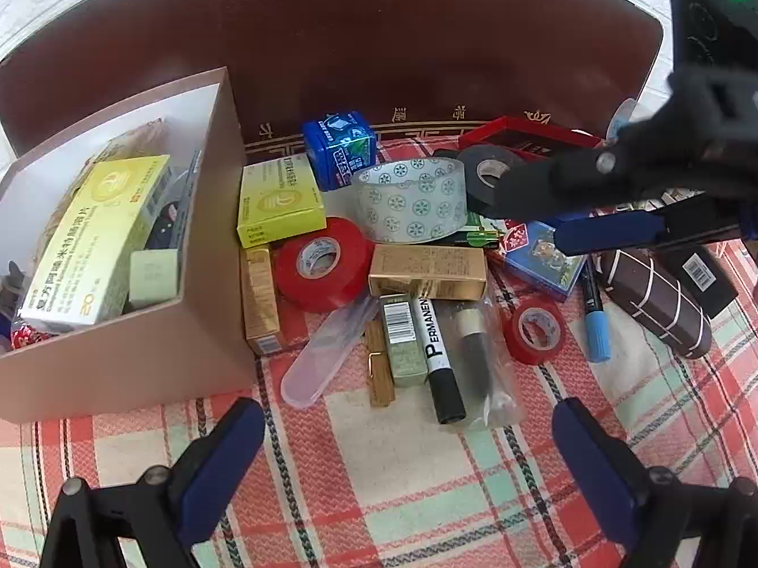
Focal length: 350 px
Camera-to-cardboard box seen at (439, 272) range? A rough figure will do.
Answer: 24 cm
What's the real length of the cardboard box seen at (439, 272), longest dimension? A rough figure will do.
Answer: 8 cm
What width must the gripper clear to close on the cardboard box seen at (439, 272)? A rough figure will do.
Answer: 4 cm
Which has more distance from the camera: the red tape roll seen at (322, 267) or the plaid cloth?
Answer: the red tape roll
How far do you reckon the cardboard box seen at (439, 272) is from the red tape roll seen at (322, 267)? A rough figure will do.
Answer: 9 cm
